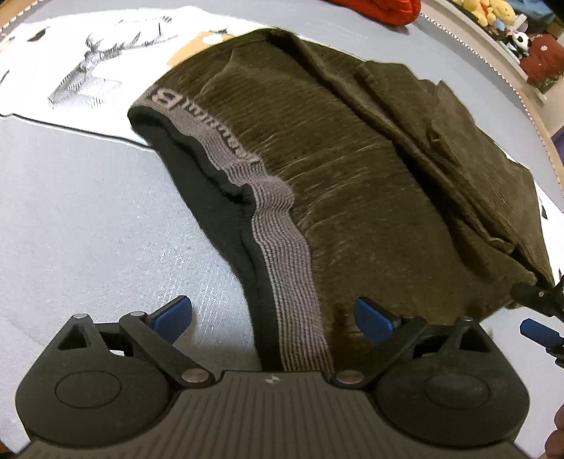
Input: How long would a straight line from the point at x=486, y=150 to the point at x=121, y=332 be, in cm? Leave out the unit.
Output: 50.2
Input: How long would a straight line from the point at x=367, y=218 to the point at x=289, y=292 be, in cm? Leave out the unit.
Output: 10.3
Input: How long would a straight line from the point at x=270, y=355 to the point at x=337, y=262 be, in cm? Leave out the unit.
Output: 8.7
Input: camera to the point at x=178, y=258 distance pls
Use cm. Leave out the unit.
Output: 19.0
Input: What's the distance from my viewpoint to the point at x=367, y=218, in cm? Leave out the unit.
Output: 22.8
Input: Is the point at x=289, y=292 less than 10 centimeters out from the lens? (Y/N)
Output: N
